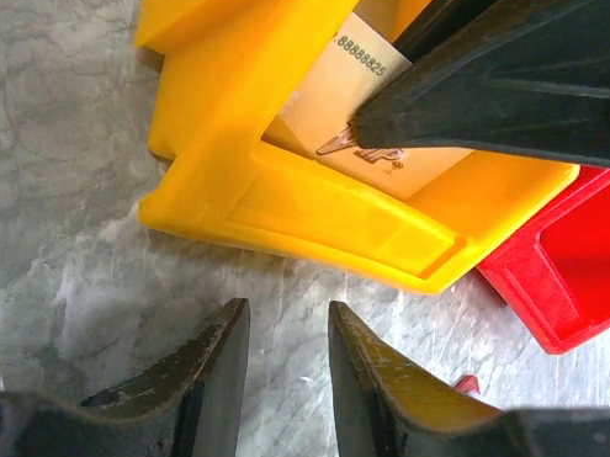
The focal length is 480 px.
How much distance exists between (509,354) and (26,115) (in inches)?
11.66

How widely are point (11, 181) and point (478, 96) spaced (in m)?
0.114

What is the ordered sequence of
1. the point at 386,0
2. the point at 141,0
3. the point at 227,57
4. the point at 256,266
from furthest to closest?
the point at 386,0
the point at 256,266
the point at 141,0
the point at 227,57

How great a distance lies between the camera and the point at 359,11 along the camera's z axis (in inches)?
7.39

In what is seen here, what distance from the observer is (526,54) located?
0.372 ft

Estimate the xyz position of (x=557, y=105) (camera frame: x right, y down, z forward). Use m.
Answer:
(0.066, -0.032, 0.128)

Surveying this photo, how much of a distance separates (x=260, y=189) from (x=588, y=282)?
256mm

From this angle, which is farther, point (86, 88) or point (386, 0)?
point (386, 0)

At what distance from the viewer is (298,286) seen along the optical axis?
17.3 cm

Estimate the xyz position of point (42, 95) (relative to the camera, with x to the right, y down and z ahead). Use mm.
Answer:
(-63, -32, 115)

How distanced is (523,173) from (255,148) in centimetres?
10.3

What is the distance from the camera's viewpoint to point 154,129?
13.1 cm

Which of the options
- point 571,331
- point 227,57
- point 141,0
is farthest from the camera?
point 571,331

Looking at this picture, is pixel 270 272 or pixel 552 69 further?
pixel 270 272

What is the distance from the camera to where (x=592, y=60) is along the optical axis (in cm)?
11.5

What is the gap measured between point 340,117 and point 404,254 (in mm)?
48

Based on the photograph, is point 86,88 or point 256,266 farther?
point 256,266

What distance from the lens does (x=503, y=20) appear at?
0.346 ft

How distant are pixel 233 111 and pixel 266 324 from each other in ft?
0.292

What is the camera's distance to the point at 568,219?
31.4 cm

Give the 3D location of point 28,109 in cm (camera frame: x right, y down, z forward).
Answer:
(-6.5, -2.8, 11.2)

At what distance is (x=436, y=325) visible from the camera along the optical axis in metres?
0.242

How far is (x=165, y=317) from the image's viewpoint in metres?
0.134
